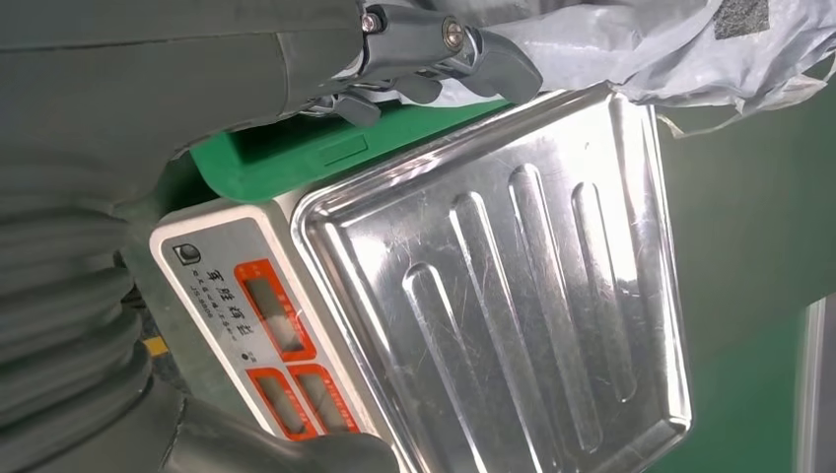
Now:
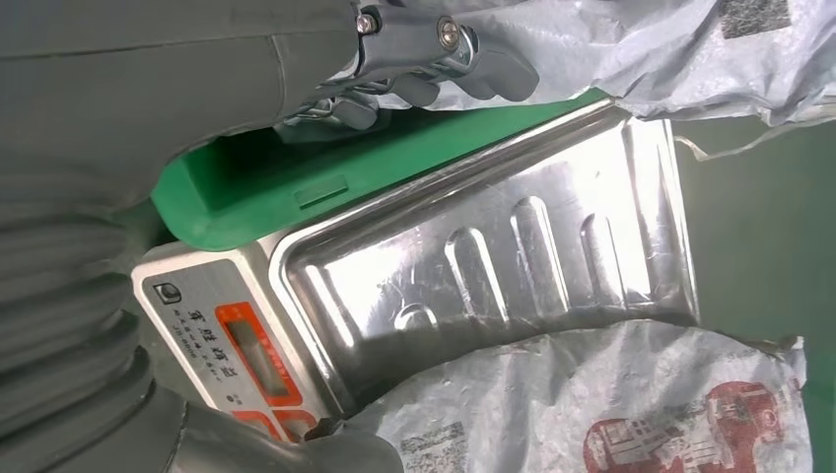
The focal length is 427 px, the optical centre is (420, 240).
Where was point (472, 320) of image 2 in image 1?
[473, 279]
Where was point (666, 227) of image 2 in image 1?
[649, 195]
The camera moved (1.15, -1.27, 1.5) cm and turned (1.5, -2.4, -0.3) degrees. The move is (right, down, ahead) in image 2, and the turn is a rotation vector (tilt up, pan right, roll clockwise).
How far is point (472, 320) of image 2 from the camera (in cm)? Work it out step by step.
Match in image 1: (473, 279)
Lens distortion: small
Corrected for the turn = (473, 279) rotated by (-1.5, 2.4, 0.3) degrees = (491, 291)
Disparity in y = 291 - 320 = -29 px
Pixels from centre = 291 - 240 = 51 px
Depth = (focal length * move down - pixels from centre * move ahead) / disparity = (427 * (-1.27) - 51 * 1.5) / (-29) = (-542.29 - 76.5) / (-29) = -618.79 / (-29) = 21.3 cm
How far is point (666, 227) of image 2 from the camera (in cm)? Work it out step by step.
Match in image 1: (649, 195)
Lens distortion: small
Corrected for the turn = (649, 195) rotated by (-1.5, 2.4, 0.3) degrees = (672, 207)
Disparity in y = 207 - 227 = -20 px
Pixels from centre = 207 - 240 = -33 px
Depth = (focal length * move down - pixels from centre * move ahead) / disparity = (427 * (-1.27) - (-33) * 1.5) / (-20) = (-542.29 - (-49.5)) / (-20) = -492.79 / (-20) = 24.6 cm
